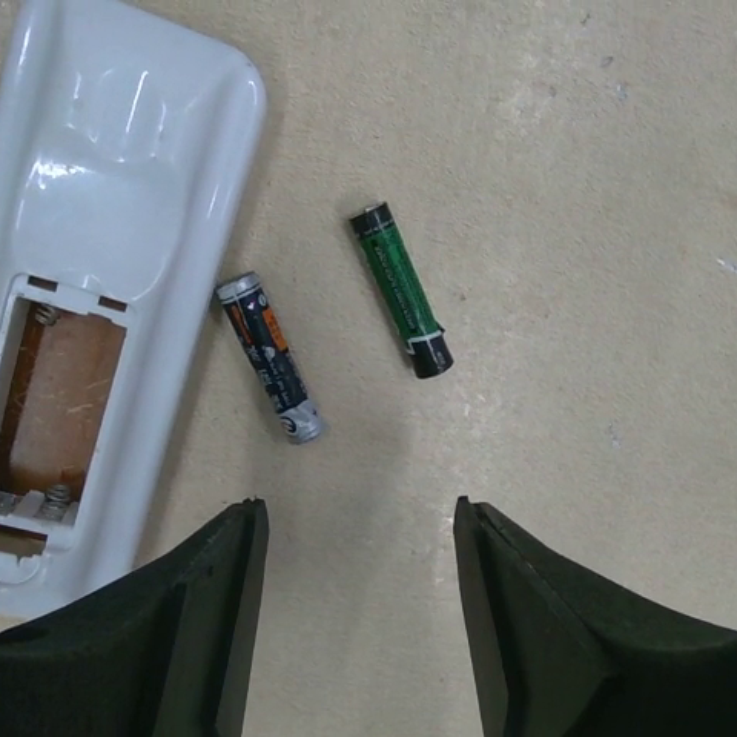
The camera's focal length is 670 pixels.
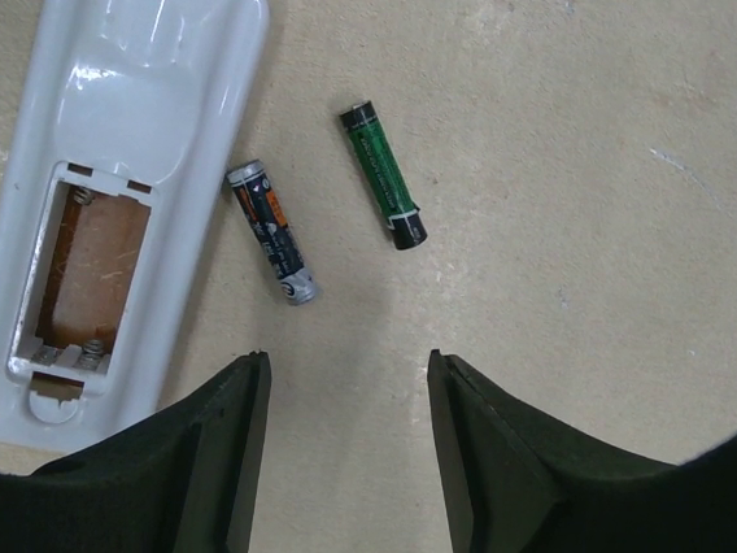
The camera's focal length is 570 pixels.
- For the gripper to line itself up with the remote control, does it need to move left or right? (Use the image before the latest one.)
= left
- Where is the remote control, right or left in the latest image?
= left
